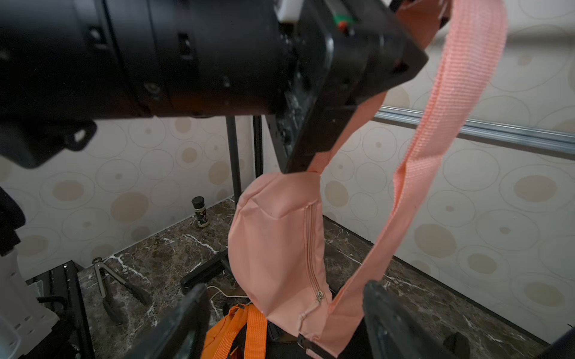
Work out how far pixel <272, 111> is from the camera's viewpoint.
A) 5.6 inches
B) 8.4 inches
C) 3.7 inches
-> C
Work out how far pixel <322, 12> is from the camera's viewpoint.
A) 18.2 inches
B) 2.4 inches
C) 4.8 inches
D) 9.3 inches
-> B
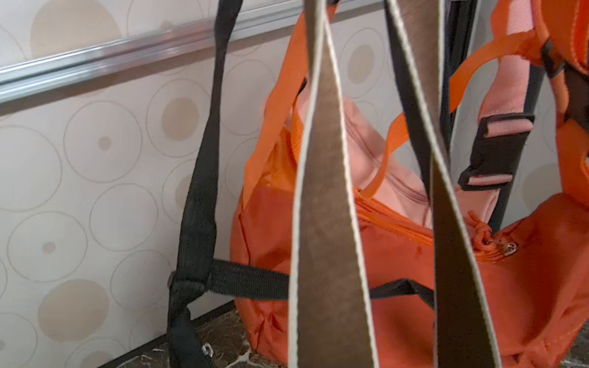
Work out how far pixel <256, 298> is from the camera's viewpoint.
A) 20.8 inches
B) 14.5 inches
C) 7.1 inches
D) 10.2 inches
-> D
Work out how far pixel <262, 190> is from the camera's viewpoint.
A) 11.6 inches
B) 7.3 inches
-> A
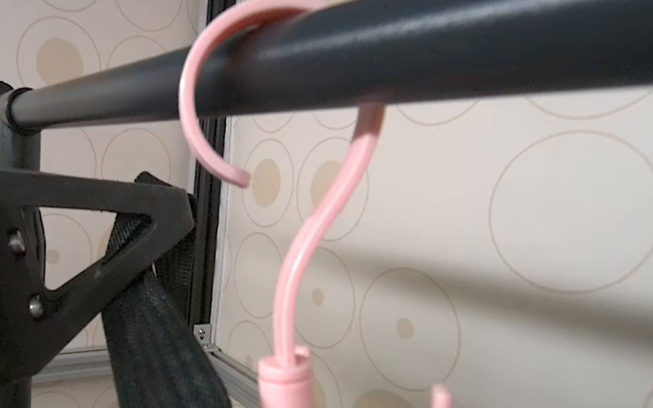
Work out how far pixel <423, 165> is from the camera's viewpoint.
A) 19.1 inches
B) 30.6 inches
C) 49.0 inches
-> A
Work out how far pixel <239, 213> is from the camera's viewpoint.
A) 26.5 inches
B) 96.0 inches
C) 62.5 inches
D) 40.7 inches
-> A
